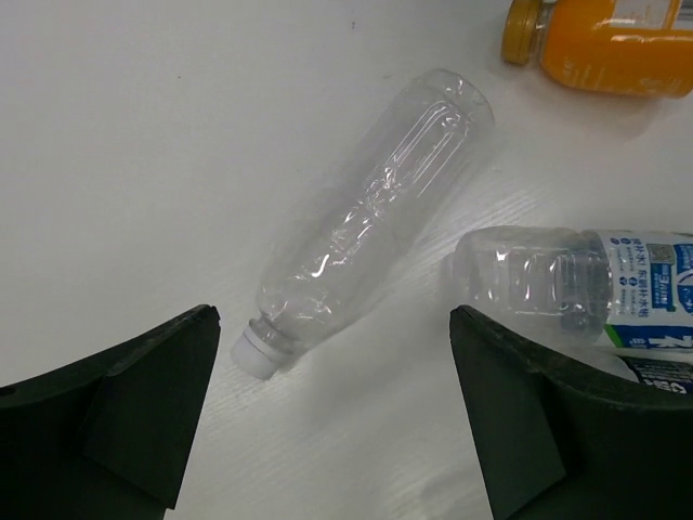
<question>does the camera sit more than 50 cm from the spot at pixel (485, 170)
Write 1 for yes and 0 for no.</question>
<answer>0</answer>
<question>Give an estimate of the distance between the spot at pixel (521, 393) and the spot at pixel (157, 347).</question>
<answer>approx. 8.6 cm</answer>
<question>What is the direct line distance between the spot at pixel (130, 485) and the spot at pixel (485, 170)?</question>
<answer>approx. 27.1 cm</answer>
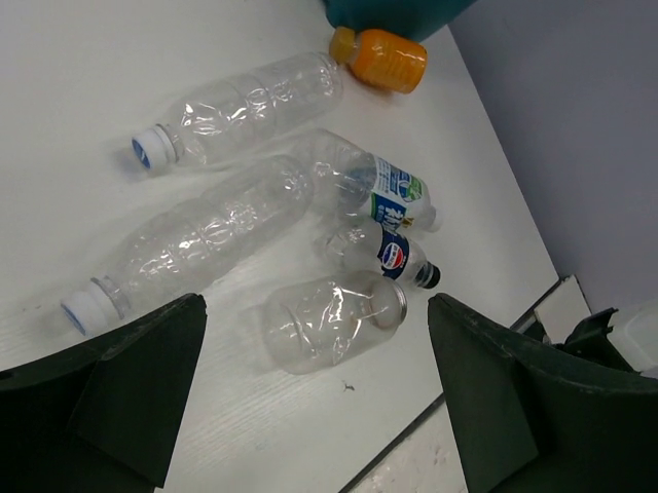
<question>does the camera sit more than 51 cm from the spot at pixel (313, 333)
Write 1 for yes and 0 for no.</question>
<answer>0</answer>
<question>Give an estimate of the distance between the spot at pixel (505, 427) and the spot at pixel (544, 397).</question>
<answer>approx. 1.9 cm</answer>
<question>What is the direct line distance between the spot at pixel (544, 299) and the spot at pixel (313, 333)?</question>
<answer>approx. 52.1 cm</answer>
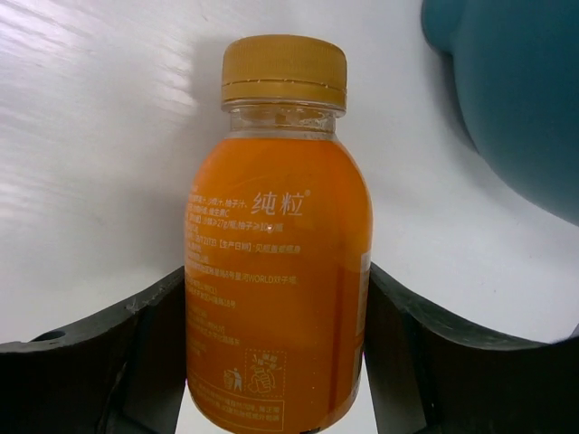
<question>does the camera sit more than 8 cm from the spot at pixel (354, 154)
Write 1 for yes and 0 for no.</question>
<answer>1</answer>
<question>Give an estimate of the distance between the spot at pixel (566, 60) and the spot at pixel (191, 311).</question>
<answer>approx. 14.1 cm</answer>
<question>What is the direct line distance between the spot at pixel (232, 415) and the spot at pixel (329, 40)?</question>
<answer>approx. 14.6 cm</answer>
